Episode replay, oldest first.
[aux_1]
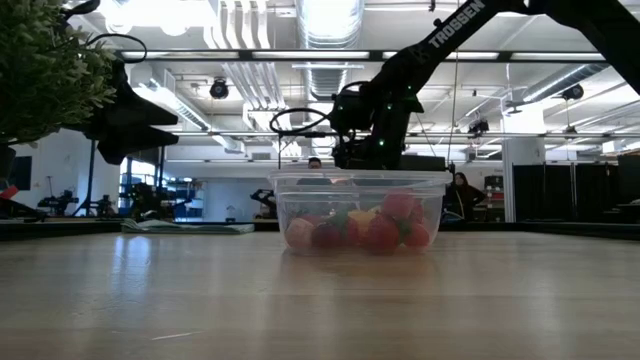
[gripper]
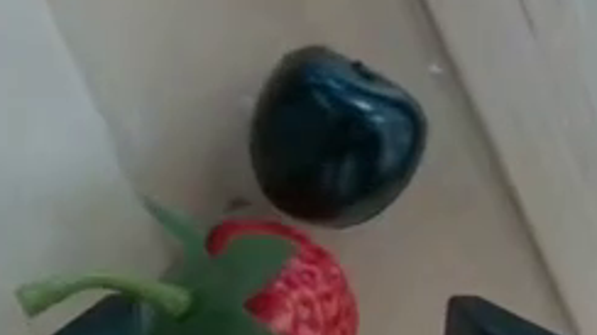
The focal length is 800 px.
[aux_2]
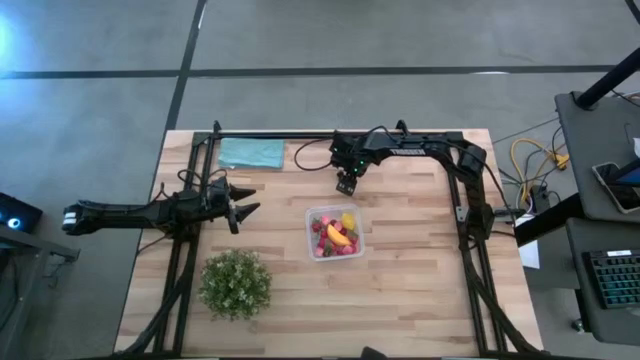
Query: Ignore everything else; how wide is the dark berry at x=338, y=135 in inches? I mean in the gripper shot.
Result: 1.0 inches
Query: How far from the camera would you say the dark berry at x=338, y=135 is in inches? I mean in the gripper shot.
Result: 4.2 inches
